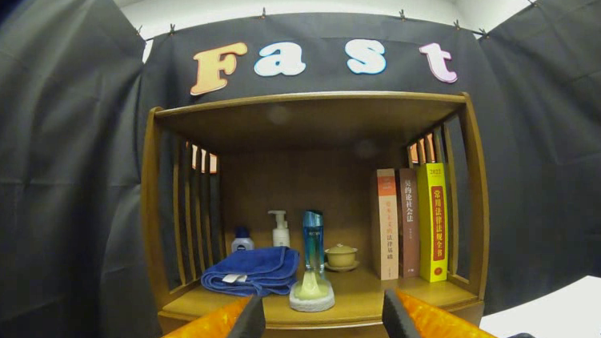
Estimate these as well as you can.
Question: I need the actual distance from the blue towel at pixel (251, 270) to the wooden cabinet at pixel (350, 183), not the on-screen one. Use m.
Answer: 0.401 metres

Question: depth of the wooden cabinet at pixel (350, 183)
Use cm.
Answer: 74.8 centimetres

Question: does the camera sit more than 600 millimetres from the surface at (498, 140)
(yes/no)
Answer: yes

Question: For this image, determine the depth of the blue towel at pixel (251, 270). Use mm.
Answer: 489 millimetres

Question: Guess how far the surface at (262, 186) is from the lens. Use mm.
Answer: 764 millimetres

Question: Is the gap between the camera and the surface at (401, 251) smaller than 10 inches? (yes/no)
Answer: no

